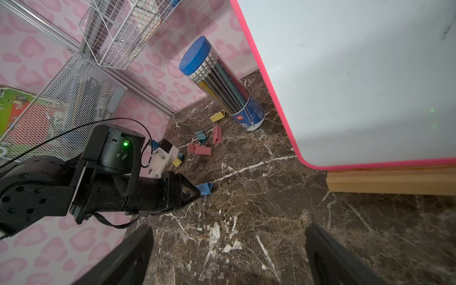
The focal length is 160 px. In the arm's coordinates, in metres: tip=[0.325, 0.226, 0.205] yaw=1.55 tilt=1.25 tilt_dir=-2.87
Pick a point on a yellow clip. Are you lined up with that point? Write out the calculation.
Yellow clip: pixel (219, 116)
Spot straight below the gripper: (322, 259)
Offset right in the picture ≈ -0.172 m
Offset up in the picture ≈ 0.353 m
Picture right, in the arm's axes = (cos(yaw), sin(yaw)) = (cos(1.55), sin(1.55)) = (0.021, 1.000)
Picture up, in the arm's axes = (-sin(yaw), cos(yaw)) = (-1.000, 0.021)
Move = offset right * picture right + offset up * picture up = -0.172 * (0.021, 1.000) + 0.353 * (-1.000, 0.021) = (-0.357, -0.165) m
New position = tip + move = (0.325, 0.226) + (-0.357, -0.165) = (-0.032, 0.061) m
Distance to move = sqrt((-0.357)^2 + (-0.165)^2) = 0.393 m
Lined up (within 0.02 m)? 0.393 >= 0.02, so no
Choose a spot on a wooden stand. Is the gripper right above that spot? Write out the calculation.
Wooden stand: pixel (369, 178)
Spot straight below the gripper: (322, 259)
Offset right in the picture ≈ 0.083 m
Offset up in the picture ≈ 0.058 m
Picture right, in the arm's axes = (cos(yaw), sin(yaw)) = (cos(1.55), sin(1.55)) = (0.021, 1.000)
Picture up, in the arm's axes = (-sin(yaw), cos(yaw)) = (-1.000, 0.021)
Move = offset right * picture right + offset up * picture up = 0.083 * (0.021, 1.000) + 0.058 * (-1.000, 0.021) = (-0.056, 0.084) m
New position = tip + move = (0.325, 0.226) + (-0.056, 0.084) = (0.269, 0.310) m
Distance to move = sqrt((-0.056)^2 + 0.084^2) = 0.101 m
Lined up (within 0.02 m)? 0.101 >= 0.02, so no
